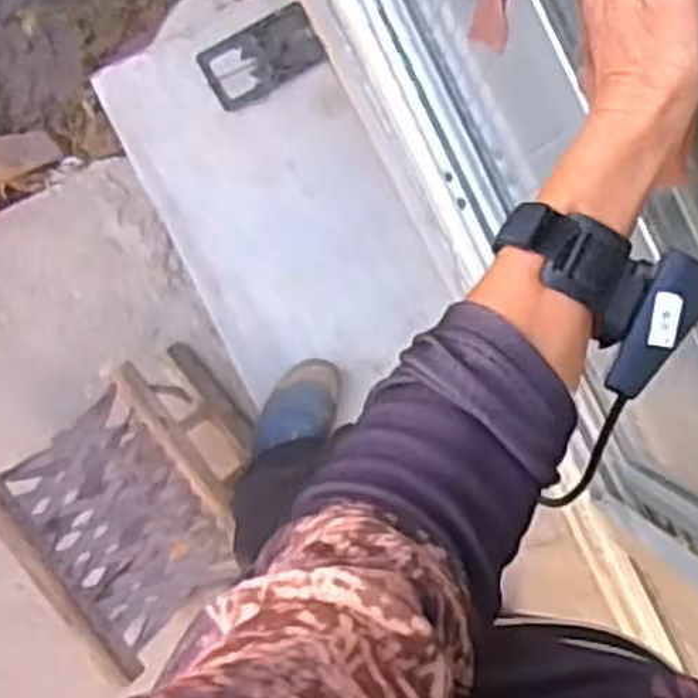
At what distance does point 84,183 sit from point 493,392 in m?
1.216

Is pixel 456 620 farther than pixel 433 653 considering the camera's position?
Yes

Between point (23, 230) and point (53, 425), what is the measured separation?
293mm

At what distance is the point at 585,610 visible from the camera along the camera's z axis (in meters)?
1.331

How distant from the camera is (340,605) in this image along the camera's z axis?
0.294 m

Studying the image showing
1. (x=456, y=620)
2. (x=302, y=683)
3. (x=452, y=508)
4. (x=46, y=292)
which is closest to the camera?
(x=302, y=683)

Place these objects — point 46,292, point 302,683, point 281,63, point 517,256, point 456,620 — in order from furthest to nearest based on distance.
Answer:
point 46,292 → point 281,63 → point 517,256 → point 456,620 → point 302,683

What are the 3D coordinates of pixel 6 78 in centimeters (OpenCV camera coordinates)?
(-50.9, -40.5, 150.6)

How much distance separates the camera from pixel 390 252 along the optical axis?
53.37 inches

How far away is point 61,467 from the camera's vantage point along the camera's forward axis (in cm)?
124.5

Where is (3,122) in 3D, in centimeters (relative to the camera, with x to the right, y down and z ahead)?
(-51.9, -34.4, 152.5)

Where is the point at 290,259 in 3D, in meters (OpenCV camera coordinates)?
(-0.077, -0.122, 1.348)

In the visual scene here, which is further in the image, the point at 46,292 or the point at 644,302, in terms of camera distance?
the point at 46,292

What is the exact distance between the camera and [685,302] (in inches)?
16.71

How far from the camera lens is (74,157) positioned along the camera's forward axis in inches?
58.32

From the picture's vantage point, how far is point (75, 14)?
1490 millimetres

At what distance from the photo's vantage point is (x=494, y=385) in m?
0.385

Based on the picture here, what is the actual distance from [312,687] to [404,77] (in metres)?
0.993

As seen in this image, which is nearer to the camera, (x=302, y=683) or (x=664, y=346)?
(x=302, y=683)

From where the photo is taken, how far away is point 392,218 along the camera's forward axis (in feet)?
4.418

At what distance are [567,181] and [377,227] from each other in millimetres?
940

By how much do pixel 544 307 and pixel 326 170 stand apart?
968mm

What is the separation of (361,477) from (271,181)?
1.012 metres
